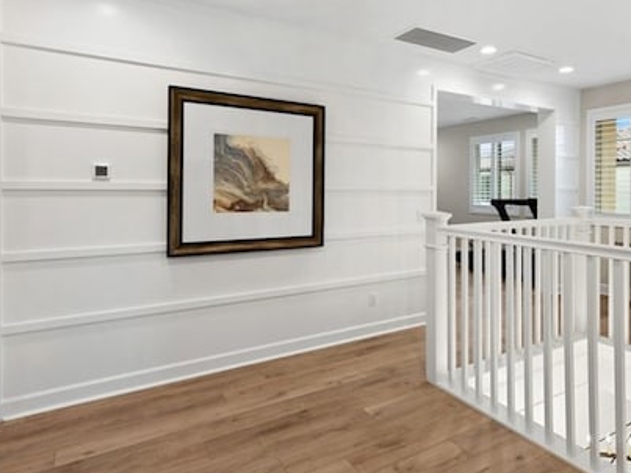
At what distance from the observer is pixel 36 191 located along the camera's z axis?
2783 mm

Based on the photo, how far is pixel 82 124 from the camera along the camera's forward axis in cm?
284

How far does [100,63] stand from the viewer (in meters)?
2.85

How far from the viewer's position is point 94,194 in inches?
115

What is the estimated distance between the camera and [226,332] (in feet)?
11.0

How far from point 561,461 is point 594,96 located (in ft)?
15.2

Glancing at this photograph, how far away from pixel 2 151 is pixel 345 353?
252 cm

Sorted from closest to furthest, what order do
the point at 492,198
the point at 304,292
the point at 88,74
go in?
the point at 88,74, the point at 304,292, the point at 492,198

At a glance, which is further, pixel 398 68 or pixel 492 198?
pixel 492 198

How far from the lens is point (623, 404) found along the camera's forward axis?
71.4 inches

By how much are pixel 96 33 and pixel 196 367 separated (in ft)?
7.30

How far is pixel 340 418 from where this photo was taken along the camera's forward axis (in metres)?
2.57

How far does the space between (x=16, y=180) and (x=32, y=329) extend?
2.78ft

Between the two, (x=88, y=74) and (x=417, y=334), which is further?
(x=417, y=334)

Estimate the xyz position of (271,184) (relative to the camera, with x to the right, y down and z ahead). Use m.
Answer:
(-0.30, -0.40, 3.34)

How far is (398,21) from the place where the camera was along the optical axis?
3.16 meters

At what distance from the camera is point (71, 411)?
290 centimetres

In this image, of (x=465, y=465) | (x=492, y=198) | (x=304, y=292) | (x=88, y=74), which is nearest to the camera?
(x=465, y=465)

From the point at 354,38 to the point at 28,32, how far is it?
7.13 ft

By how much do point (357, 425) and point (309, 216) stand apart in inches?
62.4

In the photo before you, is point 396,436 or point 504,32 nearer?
point 396,436

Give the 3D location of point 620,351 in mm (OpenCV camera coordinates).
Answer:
(1327, 501, 1804)

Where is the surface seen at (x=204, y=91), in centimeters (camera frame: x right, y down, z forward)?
(-73, -99, 308)
